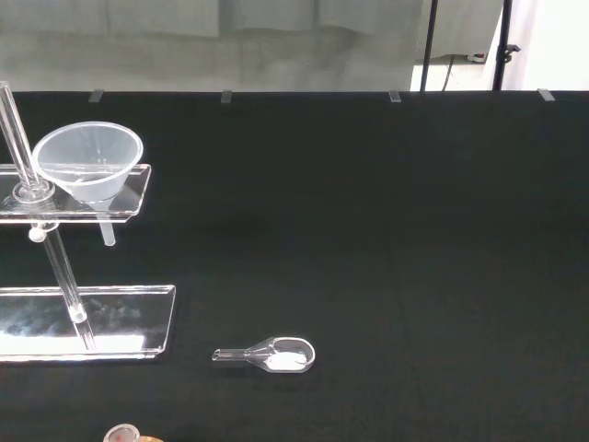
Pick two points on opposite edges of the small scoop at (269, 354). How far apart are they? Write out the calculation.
Physical span ≈ 10.8 cm
Edges: (213, 354), (315, 354)
Span in the image = 315 − 213 = 102 px
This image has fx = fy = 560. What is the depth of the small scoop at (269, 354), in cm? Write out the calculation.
Depth = focal length × physical span ÷ span in the image = 560 × 10.8 ÷ 102 = 59.3 cm
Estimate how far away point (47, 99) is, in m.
0.999
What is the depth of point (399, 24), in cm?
131.7
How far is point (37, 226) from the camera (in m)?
0.507
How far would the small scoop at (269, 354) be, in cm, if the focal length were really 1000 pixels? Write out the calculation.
Depth = focal length × physical span ÷ span in the image = 1000 × 10.8 ÷ 102 = 105.9 cm
